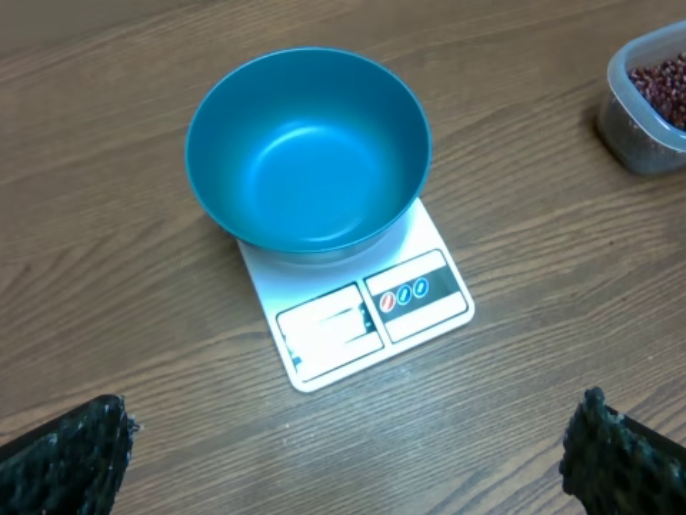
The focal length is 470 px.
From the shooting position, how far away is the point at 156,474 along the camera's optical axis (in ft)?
1.09

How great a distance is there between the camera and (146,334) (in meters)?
0.37

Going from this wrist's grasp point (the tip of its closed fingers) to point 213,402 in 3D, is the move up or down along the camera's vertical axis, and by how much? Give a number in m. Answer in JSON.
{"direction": "down", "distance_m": 0.075}

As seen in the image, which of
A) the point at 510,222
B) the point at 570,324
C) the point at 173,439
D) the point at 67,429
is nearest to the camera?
the point at 67,429

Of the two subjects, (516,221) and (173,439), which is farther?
(516,221)

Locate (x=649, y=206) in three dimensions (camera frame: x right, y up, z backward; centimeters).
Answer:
(27.6, 4.6, -40.7)

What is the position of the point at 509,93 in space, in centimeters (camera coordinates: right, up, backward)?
(16.7, 16.4, -45.9)

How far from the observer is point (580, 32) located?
1.611ft

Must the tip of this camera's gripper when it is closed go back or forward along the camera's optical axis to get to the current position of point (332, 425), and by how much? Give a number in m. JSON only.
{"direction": "forward", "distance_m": 0.246}

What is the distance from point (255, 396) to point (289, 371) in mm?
35

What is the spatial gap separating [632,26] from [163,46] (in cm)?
50.6

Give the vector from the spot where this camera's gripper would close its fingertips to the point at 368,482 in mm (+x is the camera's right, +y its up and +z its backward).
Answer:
(16, -125, -231)

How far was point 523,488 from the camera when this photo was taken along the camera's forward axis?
32.2 cm

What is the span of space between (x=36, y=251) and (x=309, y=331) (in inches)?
9.83

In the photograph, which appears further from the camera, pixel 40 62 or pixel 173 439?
pixel 40 62

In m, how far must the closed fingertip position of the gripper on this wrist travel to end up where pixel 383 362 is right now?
0.27

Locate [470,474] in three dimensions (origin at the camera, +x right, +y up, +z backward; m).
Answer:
(0.091, -0.154, -0.326)

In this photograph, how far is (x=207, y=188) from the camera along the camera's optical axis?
0.32 meters

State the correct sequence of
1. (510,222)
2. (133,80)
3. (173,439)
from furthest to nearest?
(133,80), (510,222), (173,439)

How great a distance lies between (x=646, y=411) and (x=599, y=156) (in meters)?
0.23

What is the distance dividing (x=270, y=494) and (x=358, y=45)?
42.7 cm

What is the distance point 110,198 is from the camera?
16.56 inches

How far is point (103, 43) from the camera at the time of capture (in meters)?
0.50

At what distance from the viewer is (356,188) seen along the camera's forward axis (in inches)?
14.75

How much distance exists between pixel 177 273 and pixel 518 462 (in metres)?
0.30

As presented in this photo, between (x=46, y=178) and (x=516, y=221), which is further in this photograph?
(x=46, y=178)

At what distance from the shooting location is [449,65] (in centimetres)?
47.6
